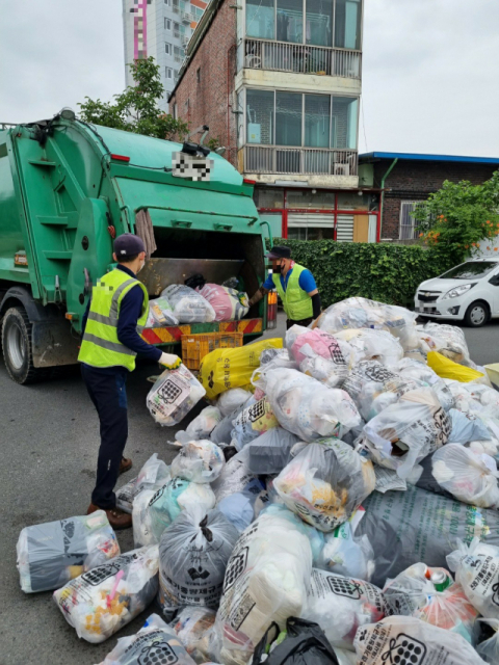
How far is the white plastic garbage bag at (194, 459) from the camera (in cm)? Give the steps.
Opposite edges: (171, 462), (225, 462)
Real size ≈ 28.7 cm
Size in pixels = 225 - 171 = 54 px
Focal length ≈ 500 px
Distance from the camera = focal length * real size / size in pixels = 500 * 28.7 / 54 = 265.7 cm
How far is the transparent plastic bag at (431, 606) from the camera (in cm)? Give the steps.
Opposite edges: (385, 583), (478, 616)
Real size ≈ 33.3 cm
Size in pixels = sqrt((478 - 385)^2 + (616 - 583)^2) = 99 px
Distance from the camera = focal length * real size / size in pixels = 500 * 33.3 / 99 = 168.2 cm
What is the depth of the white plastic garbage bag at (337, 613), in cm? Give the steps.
Opposite edges: (306, 598), (383, 617)
Real size ≈ 27.3 cm
Size in pixels = sqrt((383 - 306)^2 + (617 - 598)^2) = 79 px
Distance from the camera = focal length * real size / size in pixels = 500 * 27.3 / 79 = 172.8 cm
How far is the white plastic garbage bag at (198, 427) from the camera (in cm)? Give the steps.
Opposite edges: (177, 444), (218, 408)
Real size ≈ 38.7 cm
Size in pixels = sqrt((218 - 177)^2 + (444 - 408)^2) = 55 px
Distance from the camera = focal length * real size / size in pixels = 500 * 38.7 / 55 = 351.8 cm
